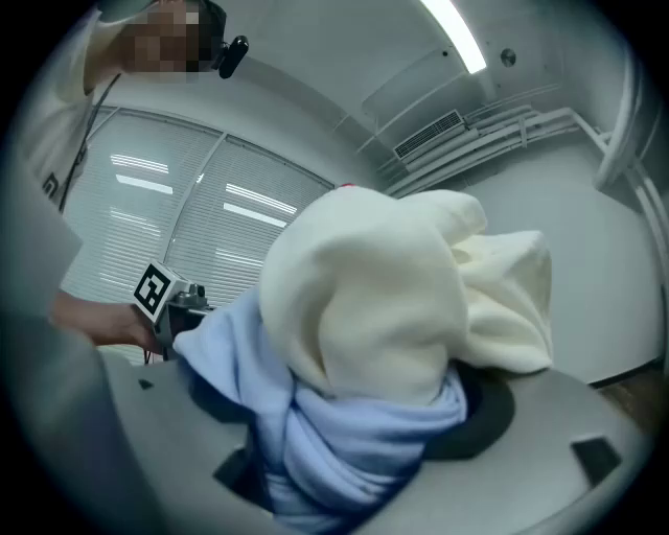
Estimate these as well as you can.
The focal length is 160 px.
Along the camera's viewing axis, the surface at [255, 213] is 0.94 metres out.
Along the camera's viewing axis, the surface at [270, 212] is 1.00 metres out.
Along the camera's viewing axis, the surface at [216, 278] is 0.74 metres out.
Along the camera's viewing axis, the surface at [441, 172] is 1.51 metres out.
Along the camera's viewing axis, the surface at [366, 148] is 1.91 metres out.
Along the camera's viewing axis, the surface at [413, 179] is 1.67 metres out.
